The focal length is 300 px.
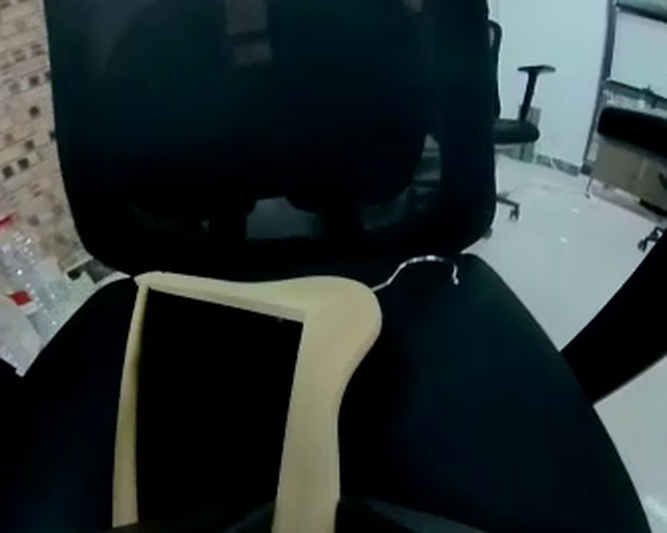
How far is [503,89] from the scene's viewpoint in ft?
12.431

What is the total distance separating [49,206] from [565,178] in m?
4.748

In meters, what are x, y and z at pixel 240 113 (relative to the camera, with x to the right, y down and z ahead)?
(-0.097, -0.168, 0.319)

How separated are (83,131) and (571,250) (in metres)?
2.433

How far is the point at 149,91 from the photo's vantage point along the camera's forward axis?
0.954 ft

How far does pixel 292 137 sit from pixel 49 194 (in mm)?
1745

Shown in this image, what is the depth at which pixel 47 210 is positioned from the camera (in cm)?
128.6

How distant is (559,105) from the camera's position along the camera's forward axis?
343.3 centimetres

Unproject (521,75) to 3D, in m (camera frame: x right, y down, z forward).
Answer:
(2.441, -2.572, 3.564)

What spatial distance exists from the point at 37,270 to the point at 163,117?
1481mm

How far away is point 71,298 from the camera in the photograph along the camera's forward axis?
1.327 m

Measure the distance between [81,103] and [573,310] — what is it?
1.876 m

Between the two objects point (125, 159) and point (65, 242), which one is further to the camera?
point (65, 242)

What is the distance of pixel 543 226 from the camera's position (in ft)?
6.946

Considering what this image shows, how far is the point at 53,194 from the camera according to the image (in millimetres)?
1292

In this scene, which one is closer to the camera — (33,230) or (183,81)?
(183,81)

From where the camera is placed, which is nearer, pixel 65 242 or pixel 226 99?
pixel 226 99

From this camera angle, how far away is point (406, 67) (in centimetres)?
30.3

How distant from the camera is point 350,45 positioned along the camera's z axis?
0.294m

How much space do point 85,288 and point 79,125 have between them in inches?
65.71

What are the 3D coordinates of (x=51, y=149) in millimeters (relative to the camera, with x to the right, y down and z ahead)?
(-1423, -685, 1225)
